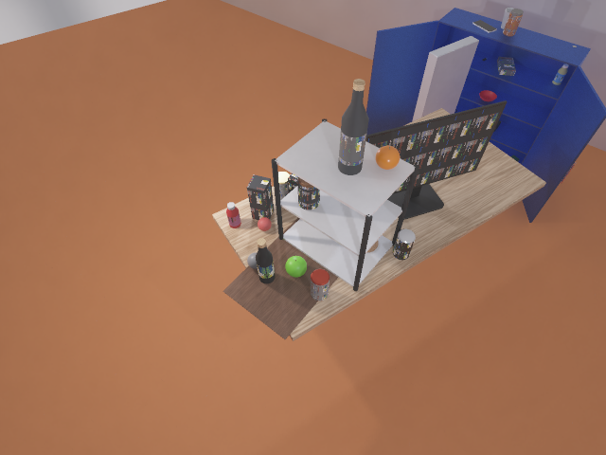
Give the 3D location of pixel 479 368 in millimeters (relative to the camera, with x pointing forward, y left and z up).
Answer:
(2160, -947, -754)

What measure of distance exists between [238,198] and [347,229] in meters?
1.668

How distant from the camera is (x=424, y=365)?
2.172 metres

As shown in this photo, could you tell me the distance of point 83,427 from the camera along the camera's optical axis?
6.584ft

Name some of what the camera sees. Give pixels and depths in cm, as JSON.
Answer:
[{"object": "box", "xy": [260, 197], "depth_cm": 157.2}, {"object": "bottle", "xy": [353, 133], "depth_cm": 112.6}, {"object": "jar", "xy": [308, 195], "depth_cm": 137.5}, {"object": "monitor", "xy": [439, 152], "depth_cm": 155.3}]

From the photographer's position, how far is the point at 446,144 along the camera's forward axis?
5.024 ft

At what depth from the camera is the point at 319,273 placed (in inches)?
54.88

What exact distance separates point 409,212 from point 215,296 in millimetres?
1318

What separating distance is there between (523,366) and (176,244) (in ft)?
7.160

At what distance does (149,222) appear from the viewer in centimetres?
279.5

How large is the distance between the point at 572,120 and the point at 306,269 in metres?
1.909

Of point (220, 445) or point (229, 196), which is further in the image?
point (229, 196)

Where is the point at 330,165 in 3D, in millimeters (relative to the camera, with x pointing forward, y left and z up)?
(1285, -89, 198)

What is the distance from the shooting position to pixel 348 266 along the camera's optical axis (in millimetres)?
1540

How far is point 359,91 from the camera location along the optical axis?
3.435 ft

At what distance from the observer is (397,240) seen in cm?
150.7

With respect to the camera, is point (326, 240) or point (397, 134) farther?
point (326, 240)
